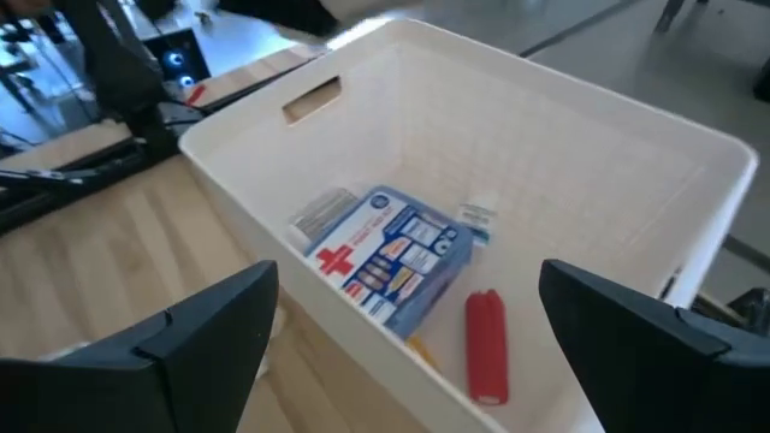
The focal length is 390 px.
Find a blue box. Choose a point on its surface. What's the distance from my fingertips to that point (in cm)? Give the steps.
Where the fingertips would meet: pixel (421, 283), depth ≈ 10.9 cm
Blue box: pixel (391, 254), depth ≈ 39.7 cm
Ahead = object depth − fingertip depth = 39.7 − 10.9 = 28.8 cm
Right of the fingertips ≈ -0.2 cm
Down from the fingertips ≈ 1.9 cm
Distance = √(ahead² + right² + down²) = √(28.8² + (-0.2)² + 1.9²) = 28.9 cm
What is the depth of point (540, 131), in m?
0.404
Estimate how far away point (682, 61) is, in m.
2.411
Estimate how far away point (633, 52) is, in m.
2.512
